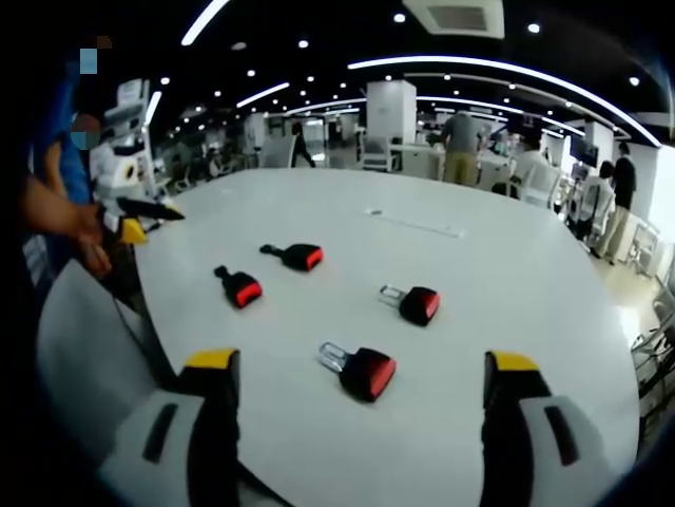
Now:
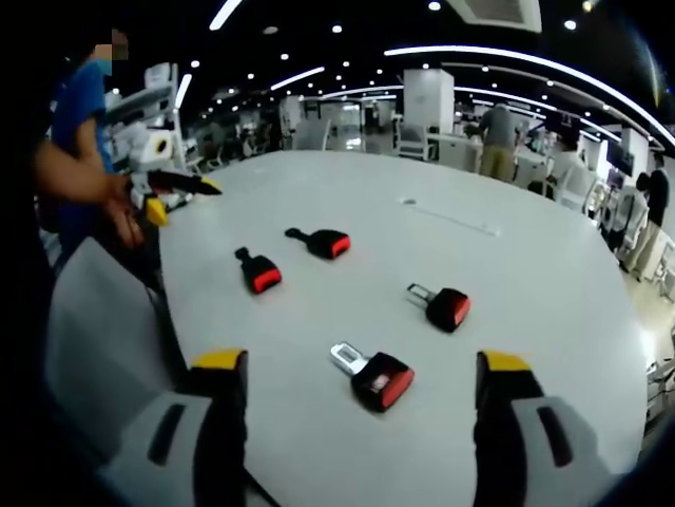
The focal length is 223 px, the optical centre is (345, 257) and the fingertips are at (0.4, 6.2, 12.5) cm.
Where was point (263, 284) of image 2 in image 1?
[245, 298]
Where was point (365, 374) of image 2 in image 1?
[351, 369]
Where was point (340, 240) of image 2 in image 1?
[313, 252]
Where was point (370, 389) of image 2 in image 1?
[357, 381]
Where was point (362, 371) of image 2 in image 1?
[347, 366]
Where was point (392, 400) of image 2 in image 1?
[380, 389]
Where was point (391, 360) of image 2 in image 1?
[374, 354]
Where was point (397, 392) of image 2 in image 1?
[383, 381]
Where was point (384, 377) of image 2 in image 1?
[369, 369]
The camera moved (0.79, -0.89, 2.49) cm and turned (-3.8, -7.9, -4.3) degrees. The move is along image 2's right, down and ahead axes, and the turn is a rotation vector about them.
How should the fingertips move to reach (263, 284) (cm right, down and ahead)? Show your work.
In image 1: (245, 298)
Lens distortion: too large to triangulate
Depth by eye ≈ 31.0 cm
Right of the camera ≈ -12.1 cm
Down from the camera ≈ 4.0 cm
Offset = (right, down, depth) - fingertips = (-12.1, 4.0, 31.0) - (0.4, 6.2, 12.5) = (-12.5, -2.2, 18.5) cm
Between the fingers? no
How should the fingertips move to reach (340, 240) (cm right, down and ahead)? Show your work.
In image 1: (313, 252)
Lens distortion: small
Without the rotation = (313, 252) rotated by (3.8, 7.9, 4.3) degrees = (345, 236)
Shift in x = 345 - 340 = 5 px, too small to triangulate
Depth by eye ≈ 37.3 cm
Right of the camera ≈ -1.0 cm
Down from the camera ≈ -2.9 cm
Offset = (right, down, depth) - fingertips = (-1.0, -2.9, 37.3) - (0.4, 6.2, 12.5) = (-1.4, -9.1, 24.8) cm
Between the fingers? no
